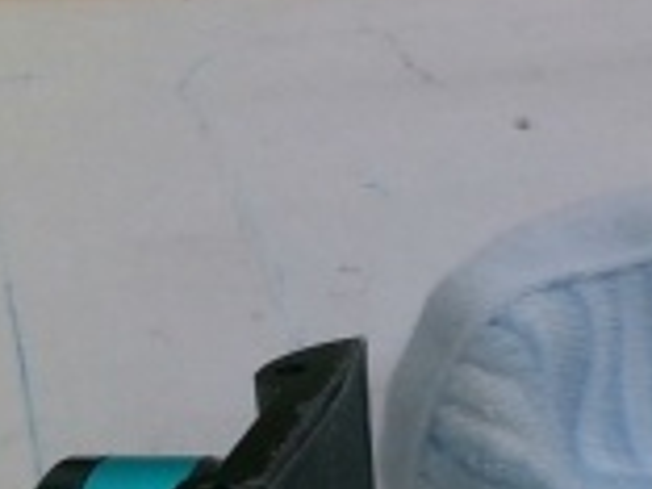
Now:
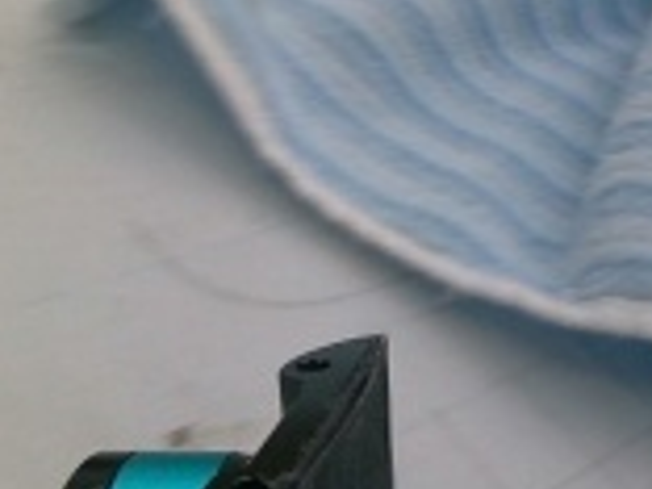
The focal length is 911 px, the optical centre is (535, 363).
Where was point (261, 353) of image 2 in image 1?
out of view
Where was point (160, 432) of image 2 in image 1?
out of view
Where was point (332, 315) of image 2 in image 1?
out of view
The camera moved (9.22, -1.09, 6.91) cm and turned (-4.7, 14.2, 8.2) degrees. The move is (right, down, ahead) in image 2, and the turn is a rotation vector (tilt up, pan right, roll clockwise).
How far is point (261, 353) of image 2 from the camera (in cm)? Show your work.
Same point in image 1: out of view, so can't triangulate
Estimated depth ≈ 16.6 cm
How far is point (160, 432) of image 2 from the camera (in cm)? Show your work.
Same point in image 1: out of view, so can't triangulate
Estimated depth ≈ 15.0 cm
